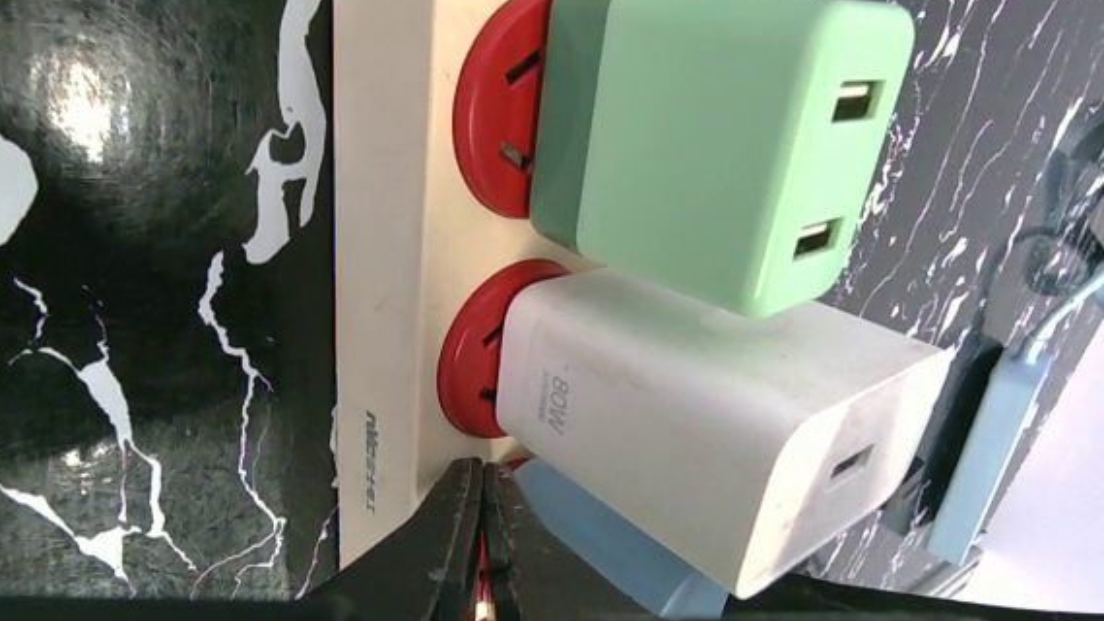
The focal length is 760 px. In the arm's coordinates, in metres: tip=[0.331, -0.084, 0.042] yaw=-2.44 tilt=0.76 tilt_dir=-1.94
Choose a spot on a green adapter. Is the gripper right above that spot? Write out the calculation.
Green adapter: pixel (713, 115)
Going straight down, the gripper lands at: (383, 411)
Error right in the picture ~ 0.010 m
Error up in the picture ~ 0.074 m
Picture right, in the arm's axes = (cos(yaw), sin(yaw)) = (cos(-2.44), sin(-2.44)) = (-0.764, -0.645)
Picture up, in the arm's axes = (-sin(yaw), cos(yaw)) = (0.645, -0.764)
Move = error right * picture right + error up * picture up = 0.010 * (-0.764, -0.645) + 0.074 * (0.645, -0.764) = (0.040, -0.063) m
Goal = tip + move = (0.331, -0.084) + (0.040, -0.063) = (0.371, -0.147) m
Length of the move = sqrt(0.040**2 + (-0.063)**2) = 0.075 m
Lined up (within 0.02 m)? 0.075 >= 0.02, so no
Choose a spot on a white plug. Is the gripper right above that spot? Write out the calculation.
White plug: pixel (740, 435)
Going straight down, the gripper lands at: (383, 411)
Error right in the picture ~ 0.006 m
Error up in the picture ~ 0.034 m, ignoring height (the point only appears below the landing spot because of the viewpoint)
Picture right, in the arm's axes = (cos(yaw), sin(yaw)) = (cos(-2.44), sin(-2.44)) = (-0.764, -0.645)
Picture up, in the arm's axes = (-sin(yaw), cos(yaw)) = (0.645, -0.764)
Move = error right * picture right + error up * picture up = 0.006 * (-0.764, -0.645) + 0.034 * (0.645, -0.764) = (0.017, -0.030) m
Goal = tip + move = (0.331, -0.084) + (0.017, -0.030) = (0.348, -0.114) m
Length of the move = sqrt(0.017**2 + (-0.030)**2) = 0.034 m
Lined up (within 0.02 m)? 0.034 >= 0.02, so no
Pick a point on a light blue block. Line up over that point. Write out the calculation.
Light blue block: pixel (606, 540)
Going straight down, the gripper lands at: (383, 411)
Error right in the picture ~ 0.009 m
Error up in the picture ~ -0.001 m
Picture right, in the arm's axes = (cos(yaw), sin(yaw)) = (cos(-2.44), sin(-2.44)) = (-0.764, -0.645)
Picture up, in the arm's axes = (-sin(yaw), cos(yaw)) = (0.645, -0.764)
Move = error right * picture right + error up * picture up = 0.009 * (-0.764, -0.645) + (-0.001) * (0.645, -0.764) = (-0.008, -0.005) m
Goal = tip + move = (0.331, -0.084) + (-0.008, -0.005) = (0.323, -0.089) m
Length of the move = sqrt((-0.008)**2 + (-0.005)**2) = 0.009 m
Lined up before moving (within 0.02 m)? 0.009 < 0.02, so yes
